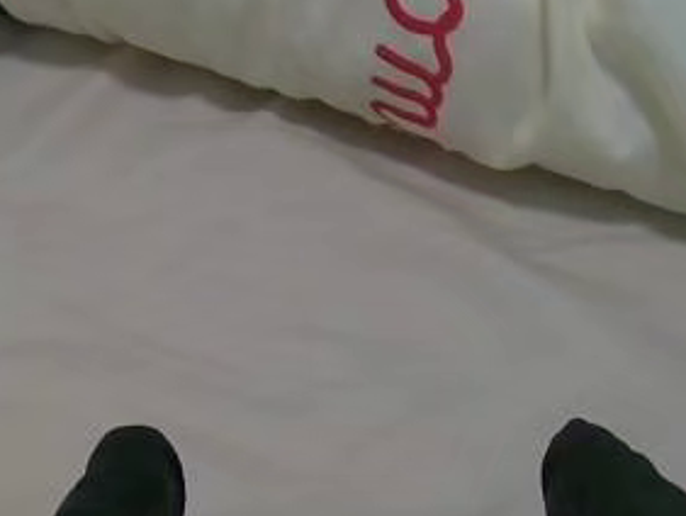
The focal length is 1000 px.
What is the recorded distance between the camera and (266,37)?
27.6 cm

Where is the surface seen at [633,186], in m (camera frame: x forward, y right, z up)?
(0.263, 0.075, 0.018)

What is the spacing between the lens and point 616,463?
0.094 metres

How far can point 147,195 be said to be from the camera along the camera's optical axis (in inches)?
10.80

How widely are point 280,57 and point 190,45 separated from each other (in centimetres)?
2.9

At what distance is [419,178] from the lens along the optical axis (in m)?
0.279

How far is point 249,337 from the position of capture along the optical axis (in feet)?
0.803

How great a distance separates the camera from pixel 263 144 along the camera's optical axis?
28.7 centimetres

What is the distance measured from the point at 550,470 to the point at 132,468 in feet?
0.147

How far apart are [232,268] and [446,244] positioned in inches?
2.23

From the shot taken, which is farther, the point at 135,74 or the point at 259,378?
the point at 135,74

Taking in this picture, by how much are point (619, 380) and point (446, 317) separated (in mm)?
44

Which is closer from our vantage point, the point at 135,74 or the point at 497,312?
the point at 497,312

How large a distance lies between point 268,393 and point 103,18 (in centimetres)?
12.9

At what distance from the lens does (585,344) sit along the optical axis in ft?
0.803

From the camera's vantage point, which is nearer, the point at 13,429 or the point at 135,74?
the point at 13,429

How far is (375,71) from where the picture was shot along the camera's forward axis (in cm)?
26.8

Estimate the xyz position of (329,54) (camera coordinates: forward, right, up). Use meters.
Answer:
(0.270, -0.004, 0.054)

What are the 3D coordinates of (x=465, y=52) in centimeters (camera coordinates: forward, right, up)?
(25.4, 3.1, 5.1)

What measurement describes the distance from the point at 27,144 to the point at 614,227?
16.6 cm

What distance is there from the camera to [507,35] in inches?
9.83
